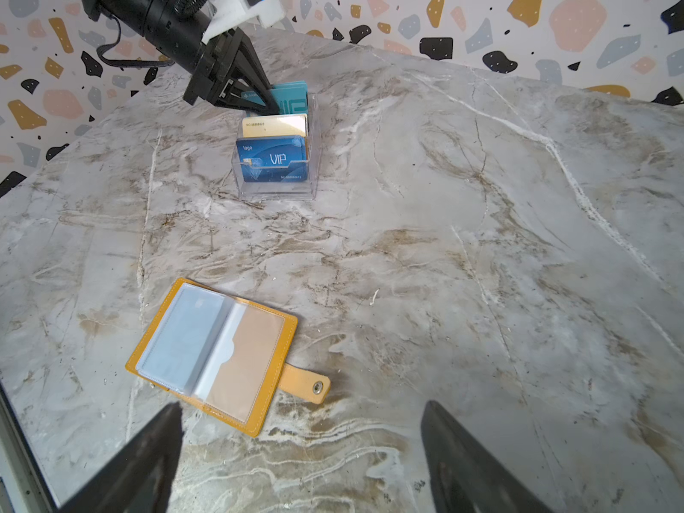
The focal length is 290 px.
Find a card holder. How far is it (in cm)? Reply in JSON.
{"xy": [244, 334], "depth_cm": 28.8}
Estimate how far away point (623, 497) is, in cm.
19.5
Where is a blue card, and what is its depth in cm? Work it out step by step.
Location: (266, 155)
Opposite edges: (240, 159), (306, 158)
Size in pixels = √((306 − 240)² + (159 − 158)²) = 66 px
Physical size ≈ 8.8 cm
Depth = focal length × physical size ÷ size in pixels = 290 × 8.8 ÷ 66 = 38.7 cm
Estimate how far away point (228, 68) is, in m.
0.30
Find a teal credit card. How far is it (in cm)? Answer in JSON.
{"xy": [289, 93], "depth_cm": 37.1}
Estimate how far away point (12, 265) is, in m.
0.41
